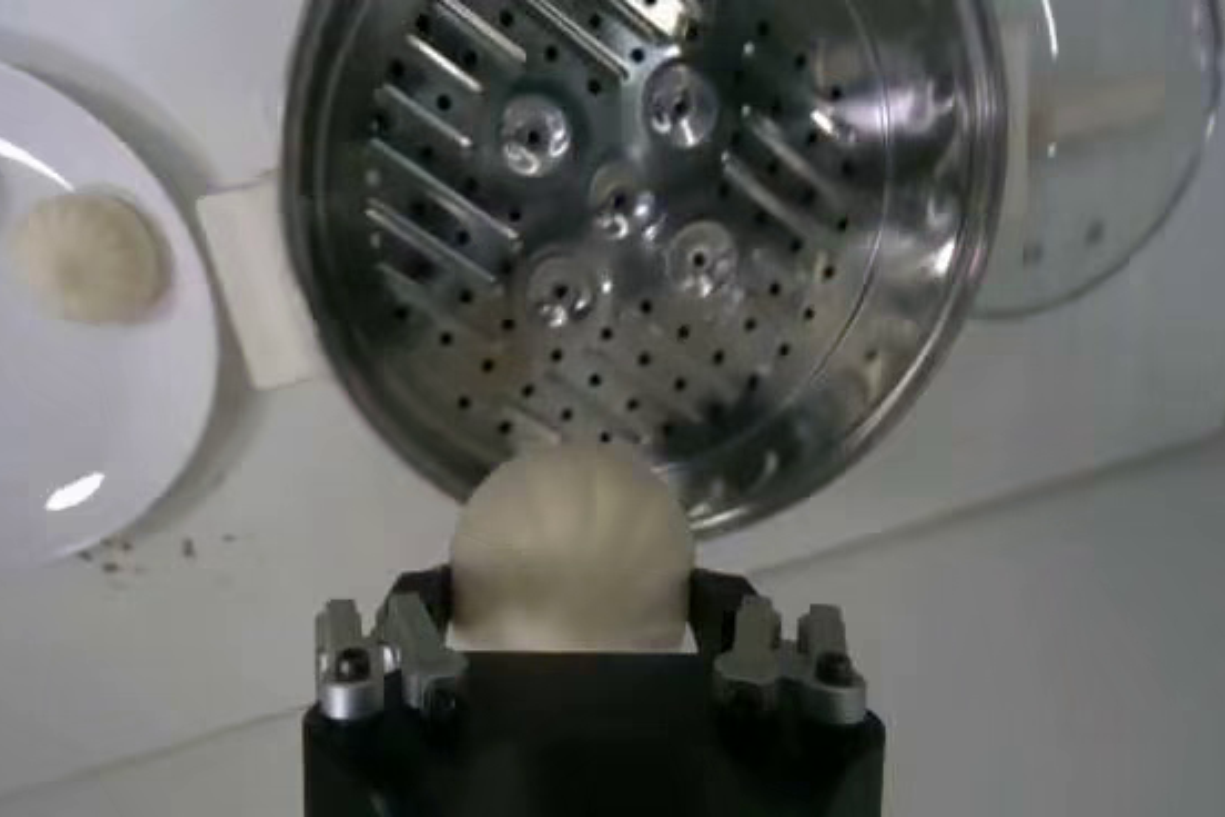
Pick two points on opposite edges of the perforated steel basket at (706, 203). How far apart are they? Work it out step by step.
Physical span ≈ 28.7 cm
Edge pixels: (296, 269), (979, 269)
Span in pixels = 979 - 296 = 683 px
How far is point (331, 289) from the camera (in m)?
0.30
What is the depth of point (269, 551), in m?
0.53
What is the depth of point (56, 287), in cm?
45.1
